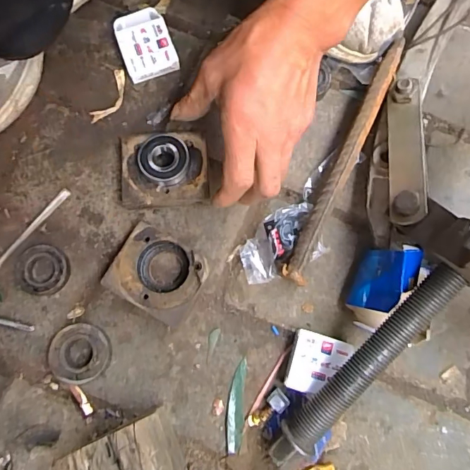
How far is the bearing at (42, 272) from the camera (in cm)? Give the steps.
Endpoints: (15, 269), (70, 269)
Physical span ≈ 5.1 cm
Apparent span = 70 - 15 = 55 px
Focal length ≈ 440 px
Depth = focal length * physical span / apparent span = 440 * 5.1 / 55 = 40.8 cm
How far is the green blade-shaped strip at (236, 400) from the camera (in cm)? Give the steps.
Endpoints: (240, 361), (235, 454)
Physical span ≈ 8.1 cm
Apparent span = sqrt((240 - 235)^2 + (454 - 361)^2) = 93 px
Depth = focal length * physical span / apparent span = 440 * 8.1 / 93 = 38.3 cm
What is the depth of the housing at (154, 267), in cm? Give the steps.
Endpoints: (118, 251), (196, 297)
Physical span ≈ 8.2 cm
Apparent span = sqrt((196 - 118)^2 + (297 - 251)^2) = 91 px
Depth = focal length * physical span / apparent span = 440 * 8.2 / 91 = 39.6 cm
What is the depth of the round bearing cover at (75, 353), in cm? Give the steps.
Endpoints: (47, 353), (112, 353)
Physical span ≈ 5.7 cm
Apparent span = 112 - 47 = 65 px
Depth = focal length * physical span / apparent span = 440 * 5.7 / 65 = 38.6 cm
